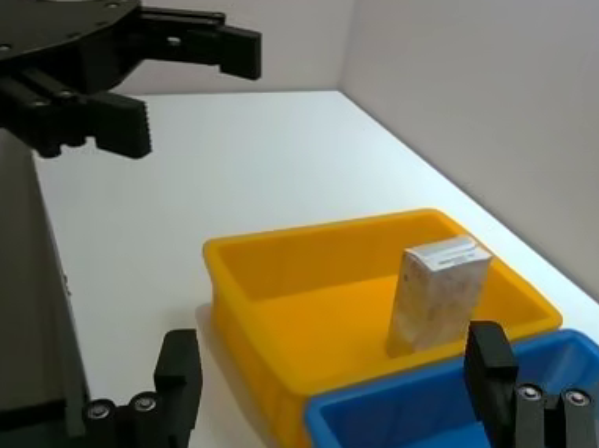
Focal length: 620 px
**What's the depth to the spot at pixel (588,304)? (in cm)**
61.3 centimeters

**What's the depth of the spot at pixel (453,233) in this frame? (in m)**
0.574 meters

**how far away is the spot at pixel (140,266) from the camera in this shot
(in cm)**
60.3 centimeters

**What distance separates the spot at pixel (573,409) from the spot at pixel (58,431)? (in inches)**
49.5 inches

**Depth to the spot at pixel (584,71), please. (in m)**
0.591 meters

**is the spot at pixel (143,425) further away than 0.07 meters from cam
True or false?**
True

